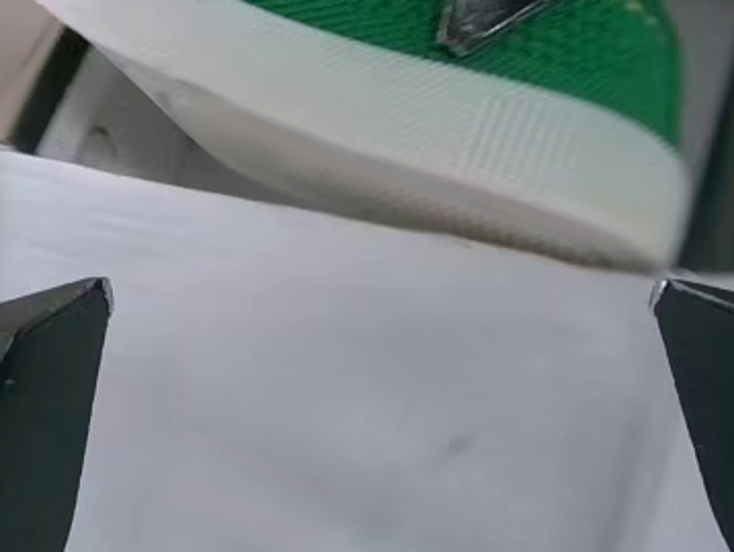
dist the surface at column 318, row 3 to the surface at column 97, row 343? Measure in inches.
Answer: 3.4in
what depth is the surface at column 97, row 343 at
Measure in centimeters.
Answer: 9.4cm
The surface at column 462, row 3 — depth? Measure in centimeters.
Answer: 14.6cm
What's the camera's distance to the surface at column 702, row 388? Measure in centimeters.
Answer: 9.4cm
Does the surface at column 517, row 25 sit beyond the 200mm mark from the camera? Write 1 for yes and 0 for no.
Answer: 0
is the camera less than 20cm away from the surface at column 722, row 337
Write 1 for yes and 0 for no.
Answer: 1
